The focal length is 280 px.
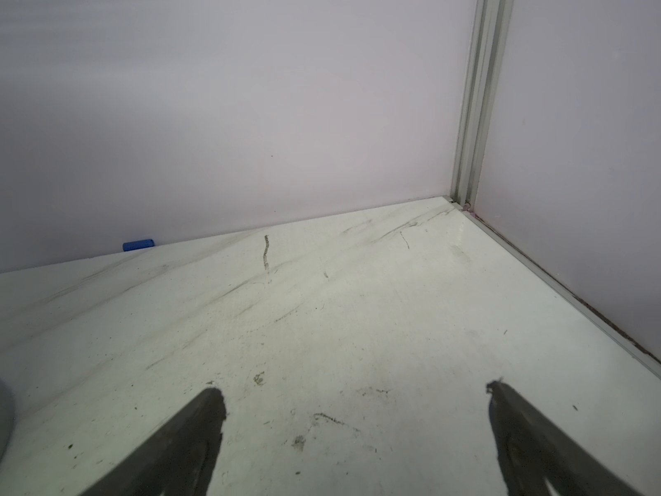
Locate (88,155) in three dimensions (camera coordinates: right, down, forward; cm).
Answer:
(-28.9, -10.5, 35.5)

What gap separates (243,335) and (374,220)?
22.4 centimetres

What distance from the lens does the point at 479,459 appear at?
6.42 inches

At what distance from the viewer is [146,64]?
319 mm

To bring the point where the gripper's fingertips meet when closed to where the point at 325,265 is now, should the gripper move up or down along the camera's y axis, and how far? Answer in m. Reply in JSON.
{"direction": "up", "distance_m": 0.030}

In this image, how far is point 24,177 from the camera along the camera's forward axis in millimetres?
355

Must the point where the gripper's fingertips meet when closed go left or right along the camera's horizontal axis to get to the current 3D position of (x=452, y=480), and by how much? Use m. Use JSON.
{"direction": "right", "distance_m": 0.064}

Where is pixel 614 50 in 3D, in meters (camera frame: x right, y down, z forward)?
(0.258, -0.168, 0.228)

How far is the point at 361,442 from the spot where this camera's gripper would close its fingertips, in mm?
109

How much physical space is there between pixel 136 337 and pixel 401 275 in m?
0.26

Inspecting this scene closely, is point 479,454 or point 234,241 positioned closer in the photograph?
point 479,454

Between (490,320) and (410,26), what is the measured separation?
342 millimetres

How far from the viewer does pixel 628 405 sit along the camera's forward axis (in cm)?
17.5

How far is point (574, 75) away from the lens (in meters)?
0.26

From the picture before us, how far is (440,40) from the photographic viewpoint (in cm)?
35.4

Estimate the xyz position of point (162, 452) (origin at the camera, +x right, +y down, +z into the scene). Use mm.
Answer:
(-41, 47, 73)

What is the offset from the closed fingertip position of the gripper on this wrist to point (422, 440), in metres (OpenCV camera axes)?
(0.052, 0.066, 0.080)

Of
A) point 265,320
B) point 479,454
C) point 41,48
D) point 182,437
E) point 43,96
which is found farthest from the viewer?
point 43,96

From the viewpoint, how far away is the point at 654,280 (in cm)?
23.2

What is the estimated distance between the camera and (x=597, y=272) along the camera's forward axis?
0.28m

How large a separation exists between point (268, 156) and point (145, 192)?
0.17m

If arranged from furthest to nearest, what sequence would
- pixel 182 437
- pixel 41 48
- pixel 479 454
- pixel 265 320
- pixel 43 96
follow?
pixel 43 96 → pixel 41 48 → pixel 265 320 → pixel 479 454 → pixel 182 437

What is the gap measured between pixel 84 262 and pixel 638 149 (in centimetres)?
61.2

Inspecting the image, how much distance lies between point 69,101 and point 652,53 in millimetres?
563

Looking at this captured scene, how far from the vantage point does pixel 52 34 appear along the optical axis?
11.60 inches

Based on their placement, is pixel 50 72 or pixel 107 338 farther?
pixel 50 72

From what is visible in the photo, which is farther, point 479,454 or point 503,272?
point 503,272
